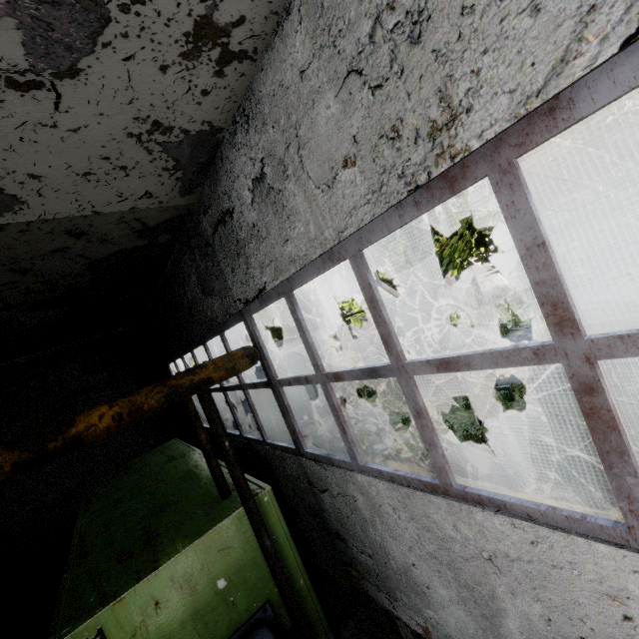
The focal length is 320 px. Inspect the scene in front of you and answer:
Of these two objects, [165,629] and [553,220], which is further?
[553,220]

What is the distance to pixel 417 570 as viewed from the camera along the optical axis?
3.58 metres

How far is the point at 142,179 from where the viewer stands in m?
3.88

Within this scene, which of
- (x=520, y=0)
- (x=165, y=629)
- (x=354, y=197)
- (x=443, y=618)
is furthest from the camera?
(x=443, y=618)

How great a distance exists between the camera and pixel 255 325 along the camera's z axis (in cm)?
491

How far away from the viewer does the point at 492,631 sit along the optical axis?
2969mm

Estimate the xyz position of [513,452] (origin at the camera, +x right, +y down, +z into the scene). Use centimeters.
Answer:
(421, 289, 693)

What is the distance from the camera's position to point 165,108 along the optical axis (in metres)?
2.99

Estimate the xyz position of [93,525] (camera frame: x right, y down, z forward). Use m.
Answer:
(-3.24, 2.96, 4.58)

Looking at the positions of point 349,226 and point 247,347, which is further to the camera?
point 349,226

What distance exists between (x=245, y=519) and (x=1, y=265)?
15.8 feet

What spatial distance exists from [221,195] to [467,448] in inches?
324

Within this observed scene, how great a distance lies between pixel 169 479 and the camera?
5.24 metres

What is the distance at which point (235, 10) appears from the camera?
238 centimetres

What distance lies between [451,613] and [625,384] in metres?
7.95

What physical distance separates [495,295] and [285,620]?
25.5 meters

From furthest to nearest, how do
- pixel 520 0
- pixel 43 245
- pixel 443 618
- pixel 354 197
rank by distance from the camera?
1. pixel 43 245
2. pixel 443 618
3. pixel 354 197
4. pixel 520 0

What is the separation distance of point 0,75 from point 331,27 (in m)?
2.30

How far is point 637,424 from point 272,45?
29.4 ft

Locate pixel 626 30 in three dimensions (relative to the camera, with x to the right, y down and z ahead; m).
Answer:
(1.22, -1.15, 1.27)

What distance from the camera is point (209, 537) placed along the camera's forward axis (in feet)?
10.3

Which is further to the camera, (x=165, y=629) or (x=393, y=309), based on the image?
(x=393, y=309)

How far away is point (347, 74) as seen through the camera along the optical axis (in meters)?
2.26
